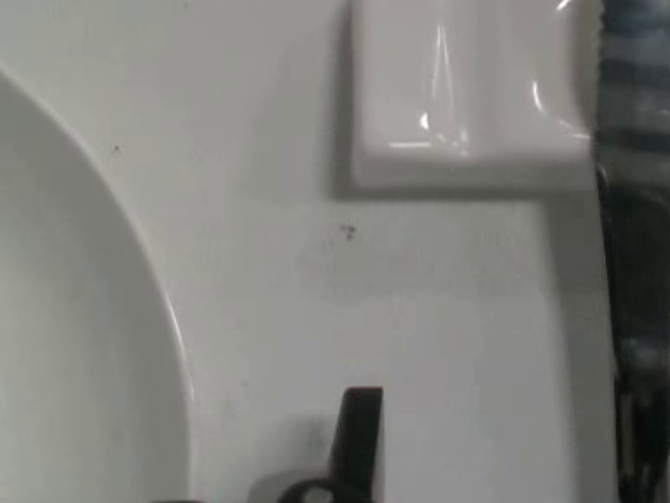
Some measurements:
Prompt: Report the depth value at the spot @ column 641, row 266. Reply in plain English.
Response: The spot @ column 641, row 266 sits about 20.1 cm away.

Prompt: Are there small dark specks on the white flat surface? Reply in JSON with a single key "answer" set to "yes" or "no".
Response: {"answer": "yes"}

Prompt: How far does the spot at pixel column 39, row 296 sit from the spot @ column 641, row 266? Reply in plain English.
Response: I get 11.9 cm.

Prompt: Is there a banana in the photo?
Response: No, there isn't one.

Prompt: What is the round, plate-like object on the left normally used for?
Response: Holding or serving food.

